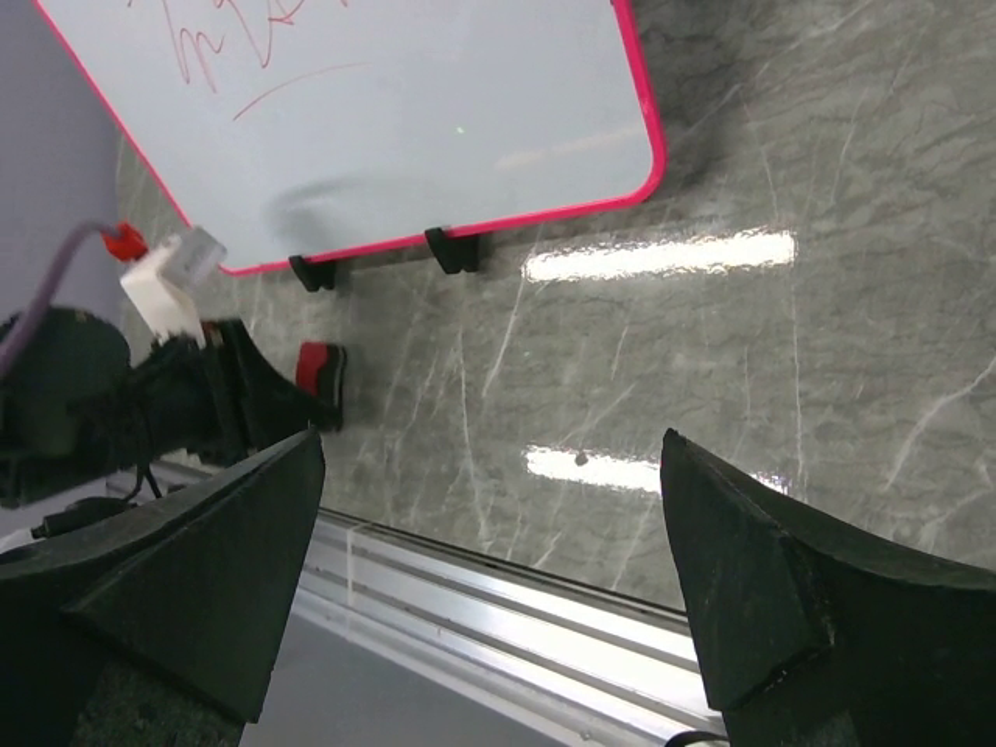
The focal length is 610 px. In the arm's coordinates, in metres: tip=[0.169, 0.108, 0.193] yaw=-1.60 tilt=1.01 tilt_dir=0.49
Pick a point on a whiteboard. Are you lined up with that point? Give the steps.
Whiteboard: pixel (308, 128)
Where the gripper would land, going straight down: (748, 393)
Gap right in the picture ≈ -0.240 m
Gap up in the picture ≈ 0.158 m
Picture right, in the arm's axes = (cos(yaw), sin(yaw)) = (cos(-1.60), sin(-1.60)) = (-0.029, -1.000)
Picture up, in the arm's axes = (-sin(yaw), cos(yaw)) = (1.000, -0.029)
Move = gap right × picture right + gap up × picture up = -0.240 × (-0.029, -1.000) + 0.158 × (1.000, -0.029) = (0.165, 0.235) m
Target = tip + move = (0.169, 0.108) + (0.165, 0.235) = (0.334, 0.343) m
Distance to move = √(0.165² + 0.235²) = 0.287 m
Lined up (within 0.02 m)? 0.287 ≥ 0.02, so no
